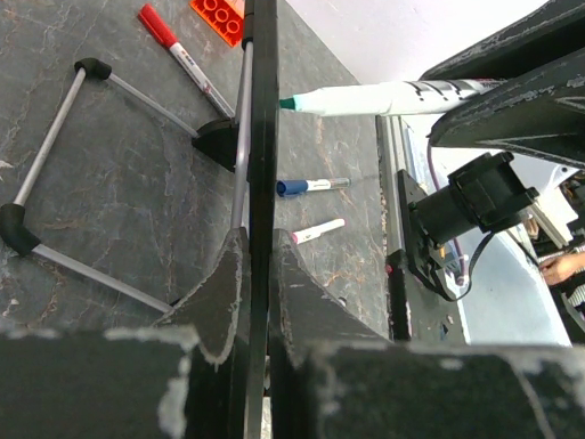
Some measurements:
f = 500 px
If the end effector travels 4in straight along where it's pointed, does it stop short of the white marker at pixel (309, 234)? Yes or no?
yes
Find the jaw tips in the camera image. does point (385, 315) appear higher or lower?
lower
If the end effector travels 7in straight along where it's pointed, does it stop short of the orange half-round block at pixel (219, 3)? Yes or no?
yes
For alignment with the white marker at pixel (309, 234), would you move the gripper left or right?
right
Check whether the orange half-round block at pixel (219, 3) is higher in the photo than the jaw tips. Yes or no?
yes
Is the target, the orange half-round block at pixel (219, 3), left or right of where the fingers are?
left
